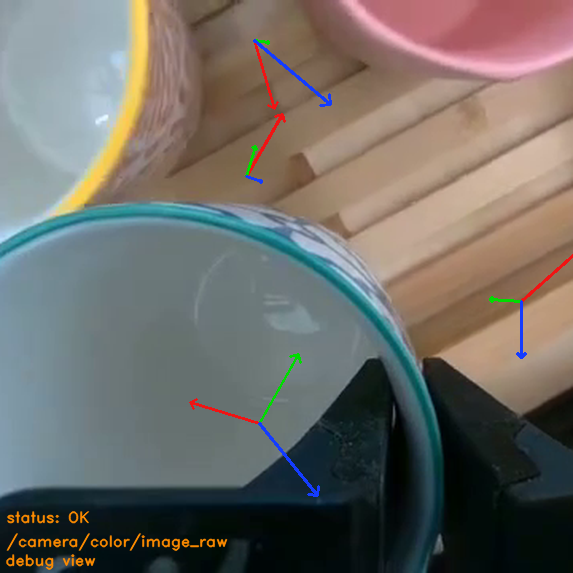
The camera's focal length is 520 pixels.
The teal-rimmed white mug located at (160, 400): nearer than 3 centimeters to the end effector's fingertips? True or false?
False

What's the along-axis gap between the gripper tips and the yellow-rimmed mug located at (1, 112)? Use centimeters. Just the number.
8.9

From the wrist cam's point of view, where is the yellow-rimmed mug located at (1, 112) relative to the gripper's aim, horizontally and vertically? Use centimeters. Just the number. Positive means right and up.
(-13.4, +5.1)

